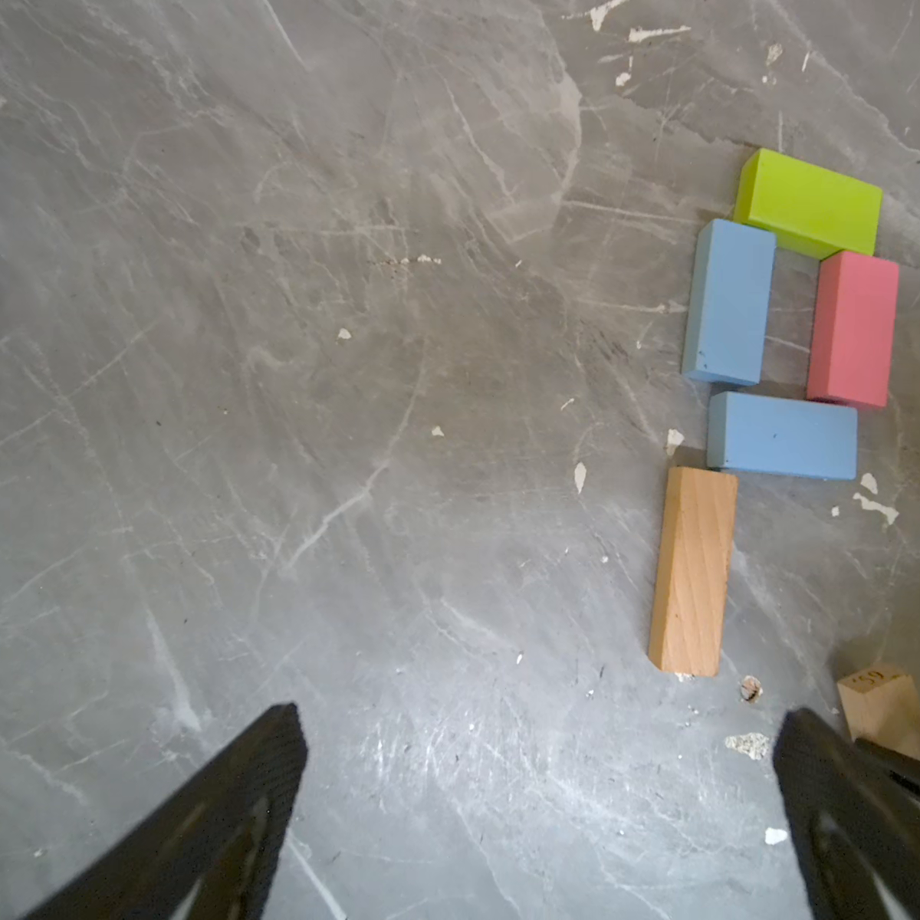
Seen from the wrist camera, the blue block at x=781, y=435 is offset from the fingertips by 10.3 cm to the right.
Looking down the gripper's axis, the fingertips are behind the blue block at x=781, y=435 by 12.9 cm.
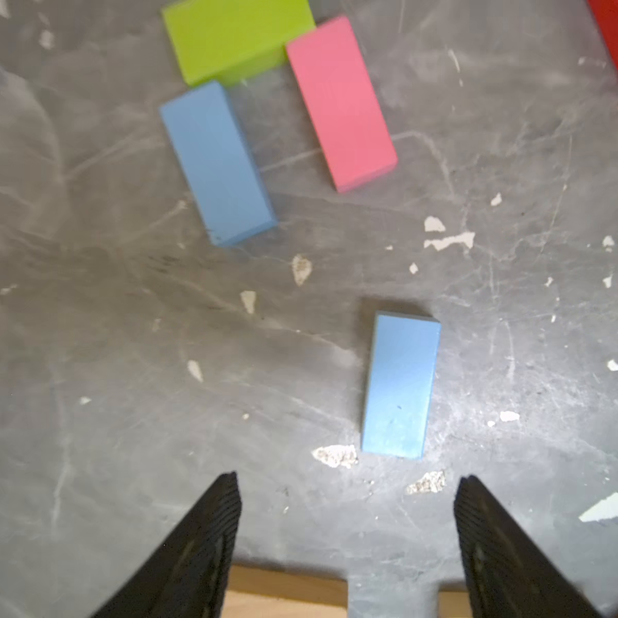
Seen from the wrist camera, the light blue block at x=400, y=384 is offset from the fingertips by 2.7 cm to the right.
Looking down the gripper's axis, the fingertips are behind the light blue block at x=400, y=384 by 6.1 cm.
